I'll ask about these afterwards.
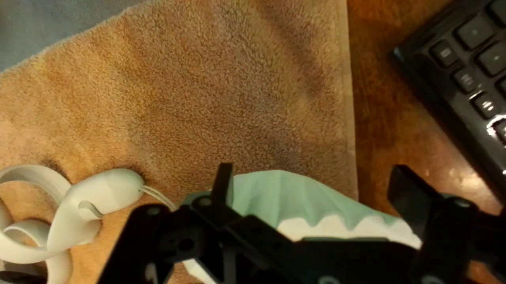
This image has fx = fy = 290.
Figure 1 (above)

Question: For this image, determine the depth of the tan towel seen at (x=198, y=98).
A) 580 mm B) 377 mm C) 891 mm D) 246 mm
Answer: D

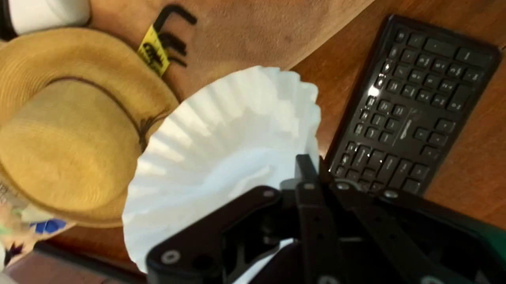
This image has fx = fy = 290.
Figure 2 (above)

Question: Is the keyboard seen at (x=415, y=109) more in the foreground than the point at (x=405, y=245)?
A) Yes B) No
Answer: B

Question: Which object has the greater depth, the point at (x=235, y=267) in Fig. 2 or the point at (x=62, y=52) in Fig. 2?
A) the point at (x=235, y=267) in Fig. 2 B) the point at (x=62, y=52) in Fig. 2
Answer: B

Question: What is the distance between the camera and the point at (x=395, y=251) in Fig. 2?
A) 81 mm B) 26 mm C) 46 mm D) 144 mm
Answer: A

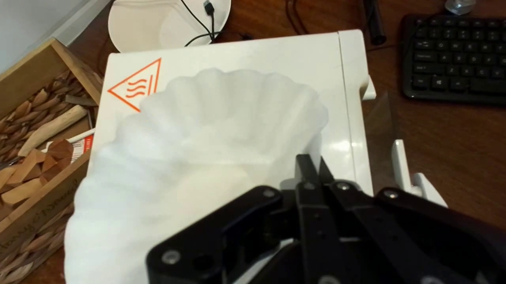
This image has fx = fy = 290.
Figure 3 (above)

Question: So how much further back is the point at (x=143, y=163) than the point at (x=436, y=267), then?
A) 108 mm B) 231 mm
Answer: A

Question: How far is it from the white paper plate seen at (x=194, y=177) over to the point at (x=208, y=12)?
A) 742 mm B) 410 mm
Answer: B

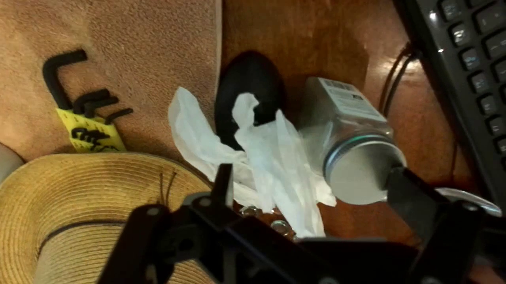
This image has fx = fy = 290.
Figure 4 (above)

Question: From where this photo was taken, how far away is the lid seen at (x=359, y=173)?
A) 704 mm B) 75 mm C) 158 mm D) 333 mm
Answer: C

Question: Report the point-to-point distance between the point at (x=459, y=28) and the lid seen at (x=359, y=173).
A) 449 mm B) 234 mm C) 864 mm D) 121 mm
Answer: D

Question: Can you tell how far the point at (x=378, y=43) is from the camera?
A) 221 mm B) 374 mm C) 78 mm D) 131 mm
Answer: A

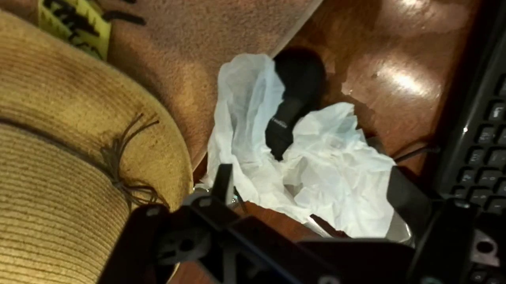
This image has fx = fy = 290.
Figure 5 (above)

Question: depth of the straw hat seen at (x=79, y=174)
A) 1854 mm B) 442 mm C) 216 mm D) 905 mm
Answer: C

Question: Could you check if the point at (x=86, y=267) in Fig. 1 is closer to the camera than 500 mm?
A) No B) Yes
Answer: B

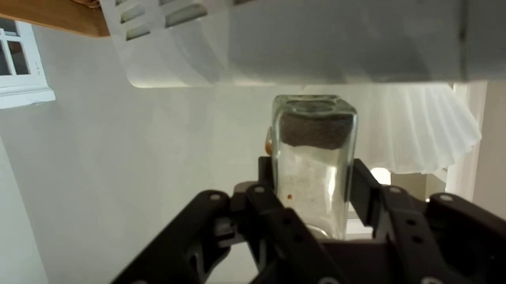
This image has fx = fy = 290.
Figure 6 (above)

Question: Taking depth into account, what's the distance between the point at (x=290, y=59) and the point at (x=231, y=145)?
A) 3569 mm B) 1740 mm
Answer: B

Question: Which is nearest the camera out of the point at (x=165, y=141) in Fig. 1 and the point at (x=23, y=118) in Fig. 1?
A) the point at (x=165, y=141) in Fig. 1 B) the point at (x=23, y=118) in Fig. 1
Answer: A

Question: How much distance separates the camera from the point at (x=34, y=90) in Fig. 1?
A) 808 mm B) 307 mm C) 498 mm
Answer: B

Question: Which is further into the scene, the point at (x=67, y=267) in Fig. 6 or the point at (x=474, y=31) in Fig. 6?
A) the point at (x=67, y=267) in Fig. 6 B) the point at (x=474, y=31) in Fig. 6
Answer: A

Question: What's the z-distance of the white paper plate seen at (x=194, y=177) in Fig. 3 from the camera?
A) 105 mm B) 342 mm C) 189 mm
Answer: C

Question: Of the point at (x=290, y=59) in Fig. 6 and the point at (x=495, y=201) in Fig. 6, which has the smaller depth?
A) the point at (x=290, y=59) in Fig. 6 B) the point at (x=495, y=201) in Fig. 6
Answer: A

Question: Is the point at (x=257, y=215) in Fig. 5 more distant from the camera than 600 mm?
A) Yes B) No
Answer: B

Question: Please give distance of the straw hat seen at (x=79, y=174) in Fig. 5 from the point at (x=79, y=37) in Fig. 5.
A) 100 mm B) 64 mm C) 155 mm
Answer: A

